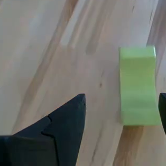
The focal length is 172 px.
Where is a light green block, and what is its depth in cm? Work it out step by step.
Location: (138, 83)
Edge pixels: (136, 47), (141, 125)
Apparent size = √((141 − 136)² + (125 − 47)²) = 78 px
Physical size ≈ 6.1 cm
Depth = focal length × physical size / apparent size = 172 × 6.1 / 78 = 13.5 cm
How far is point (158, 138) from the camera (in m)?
0.139
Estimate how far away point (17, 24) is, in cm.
19.2
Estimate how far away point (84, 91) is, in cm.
15.9
